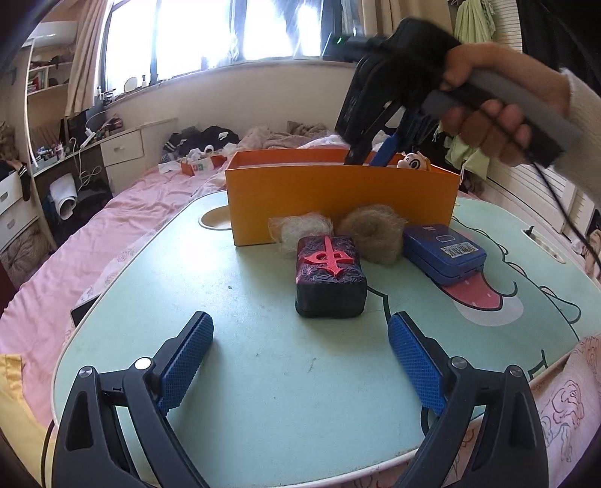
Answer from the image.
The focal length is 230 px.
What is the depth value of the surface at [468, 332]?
0.11 m
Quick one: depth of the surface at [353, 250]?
0.14 m
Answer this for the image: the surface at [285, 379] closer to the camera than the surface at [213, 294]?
yes
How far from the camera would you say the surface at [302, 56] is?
1.05 m
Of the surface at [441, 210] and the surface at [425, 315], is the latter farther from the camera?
no
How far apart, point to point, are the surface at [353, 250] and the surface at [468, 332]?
0.09 m
